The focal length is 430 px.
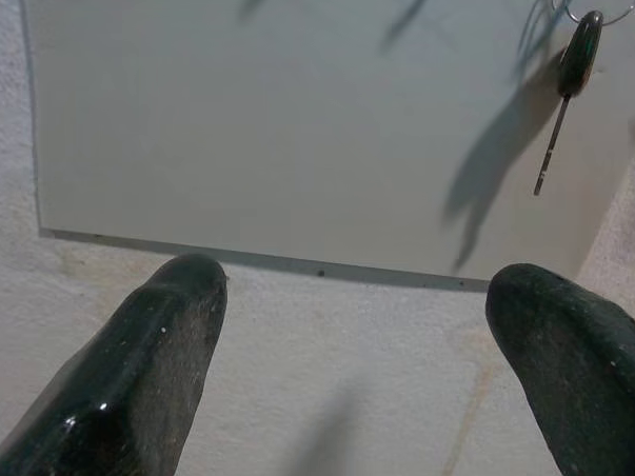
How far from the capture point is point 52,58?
0.182m

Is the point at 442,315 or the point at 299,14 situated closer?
the point at 299,14

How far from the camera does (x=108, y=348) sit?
0.063 metres

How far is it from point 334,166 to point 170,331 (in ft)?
0.501

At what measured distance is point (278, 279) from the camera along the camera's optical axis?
0.232 meters

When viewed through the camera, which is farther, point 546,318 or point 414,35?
point 414,35

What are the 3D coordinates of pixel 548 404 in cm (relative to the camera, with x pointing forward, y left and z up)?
(7.9, -4.3, -3.1)

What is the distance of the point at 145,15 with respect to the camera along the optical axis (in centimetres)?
17.8

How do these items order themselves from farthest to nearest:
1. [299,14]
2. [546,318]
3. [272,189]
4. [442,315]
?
[442,315] → [272,189] → [299,14] → [546,318]

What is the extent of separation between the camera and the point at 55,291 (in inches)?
8.79

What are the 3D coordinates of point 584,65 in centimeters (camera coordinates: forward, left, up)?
(18.3, -11.7, 7.5)

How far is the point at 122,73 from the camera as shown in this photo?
186mm

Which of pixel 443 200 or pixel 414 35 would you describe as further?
pixel 443 200

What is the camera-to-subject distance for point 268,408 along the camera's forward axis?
0.879ft

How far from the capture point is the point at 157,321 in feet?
0.224

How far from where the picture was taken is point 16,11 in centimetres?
17.5

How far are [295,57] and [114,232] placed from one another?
0.122m

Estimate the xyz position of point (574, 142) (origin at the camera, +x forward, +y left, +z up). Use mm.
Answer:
(214, -131, 49)

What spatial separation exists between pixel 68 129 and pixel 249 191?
84mm

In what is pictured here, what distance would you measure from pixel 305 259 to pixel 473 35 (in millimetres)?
134

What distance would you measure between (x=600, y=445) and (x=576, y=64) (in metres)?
0.176

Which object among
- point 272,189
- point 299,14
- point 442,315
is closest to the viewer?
point 299,14

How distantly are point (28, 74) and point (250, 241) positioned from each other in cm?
11.9
